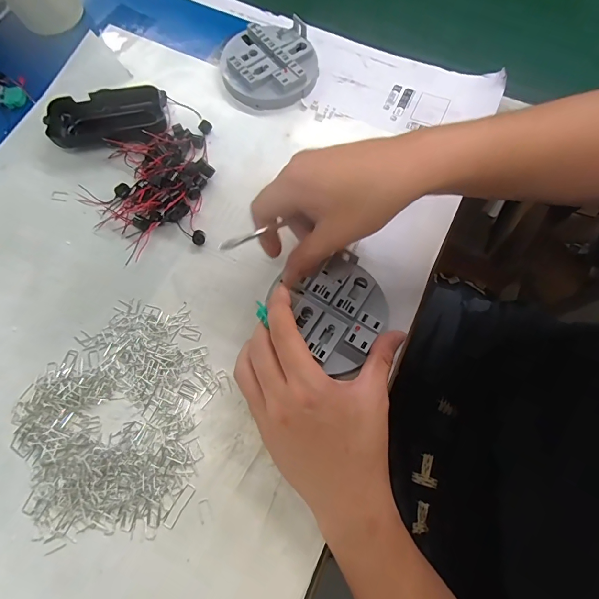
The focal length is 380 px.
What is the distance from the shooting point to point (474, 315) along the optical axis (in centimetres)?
46.6

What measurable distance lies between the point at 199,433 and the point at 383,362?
157 millimetres

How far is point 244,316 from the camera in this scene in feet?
1.097

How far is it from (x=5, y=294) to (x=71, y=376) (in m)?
0.102

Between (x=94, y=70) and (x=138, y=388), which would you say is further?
(x=94, y=70)

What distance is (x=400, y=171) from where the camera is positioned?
252 millimetres

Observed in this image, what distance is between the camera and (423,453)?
15.95 inches

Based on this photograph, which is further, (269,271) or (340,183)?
(269,271)

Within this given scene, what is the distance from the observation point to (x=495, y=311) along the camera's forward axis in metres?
0.483

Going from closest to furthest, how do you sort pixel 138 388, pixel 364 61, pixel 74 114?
pixel 138 388 → pixel 74 114 → pixel 364 61

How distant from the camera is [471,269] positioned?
0.783 metres

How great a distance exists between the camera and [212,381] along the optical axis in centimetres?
31.4

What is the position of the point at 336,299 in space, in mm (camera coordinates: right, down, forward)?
(31, 0, 318)

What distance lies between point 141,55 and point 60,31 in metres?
0.100

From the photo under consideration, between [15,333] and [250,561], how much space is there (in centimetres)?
26.9

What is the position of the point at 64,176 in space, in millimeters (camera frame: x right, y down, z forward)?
(-232, -122, 373)

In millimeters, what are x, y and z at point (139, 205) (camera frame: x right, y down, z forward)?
(-149, -87, 351)

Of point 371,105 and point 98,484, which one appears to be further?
point 371,105

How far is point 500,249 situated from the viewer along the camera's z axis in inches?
29.41

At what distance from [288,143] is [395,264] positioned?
0.557 feet

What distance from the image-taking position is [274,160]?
0.381m

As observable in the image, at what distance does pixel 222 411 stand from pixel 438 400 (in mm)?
242

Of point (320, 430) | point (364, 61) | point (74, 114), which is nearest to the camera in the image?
point (320, 430)
